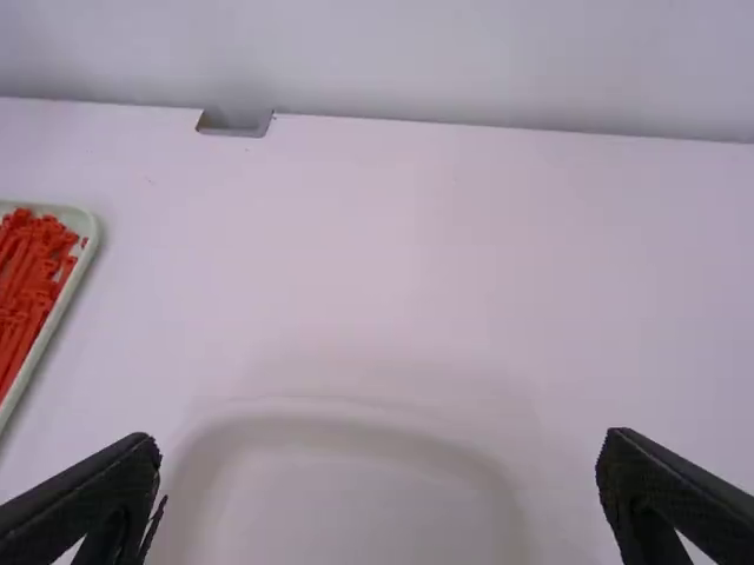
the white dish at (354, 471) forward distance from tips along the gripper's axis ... 12 cm.
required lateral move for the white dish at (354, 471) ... Left.
